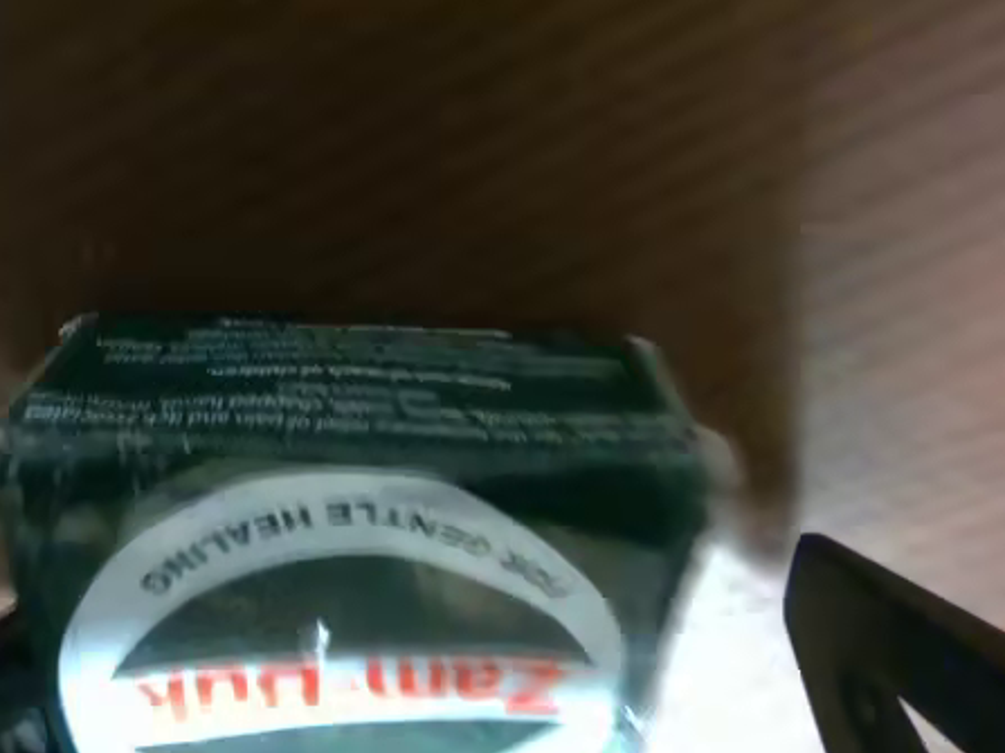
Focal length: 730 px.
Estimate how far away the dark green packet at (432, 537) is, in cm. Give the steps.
Real span ~ 5.9 cm
Edges: (7, 537), (695, 537)
Span in the image = 695 - 7 = 688 px
Distance from the camera = focal length * real span / span in the image = 730 * 5.9 / 688 = 6.3 cm
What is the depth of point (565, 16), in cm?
7.0
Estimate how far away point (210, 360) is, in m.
0.07
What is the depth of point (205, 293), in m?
0.08
